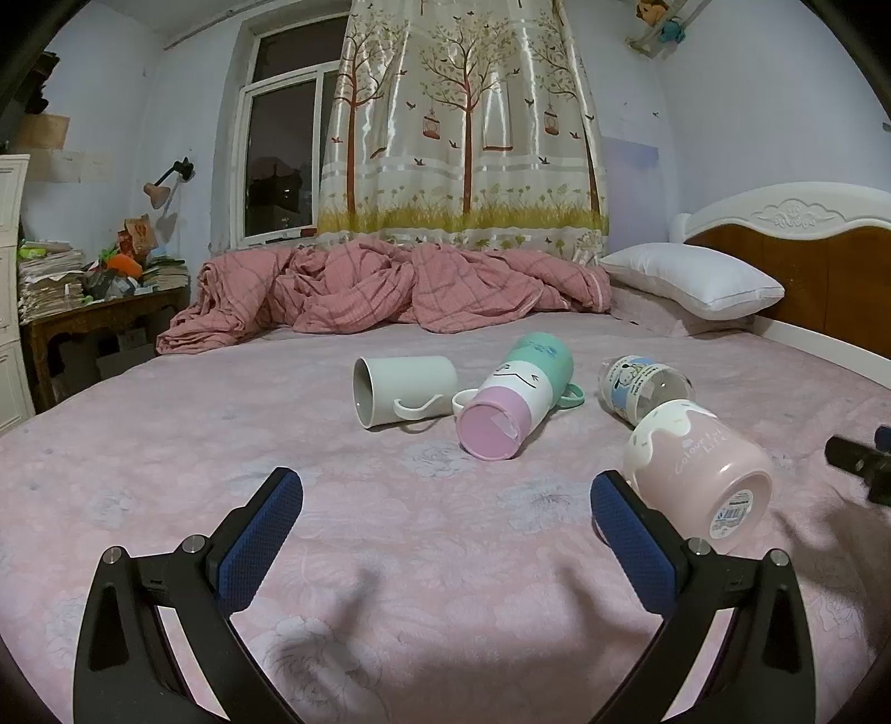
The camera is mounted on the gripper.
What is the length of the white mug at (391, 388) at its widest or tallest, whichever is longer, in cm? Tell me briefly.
12.9 centimetres, roughly.
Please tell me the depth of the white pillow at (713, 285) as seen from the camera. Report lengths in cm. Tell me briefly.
Roughly 67.8 centimetres from the viewpoint.
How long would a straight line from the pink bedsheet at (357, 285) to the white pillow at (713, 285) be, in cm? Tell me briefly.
Best guess: 102.8 centimetres.
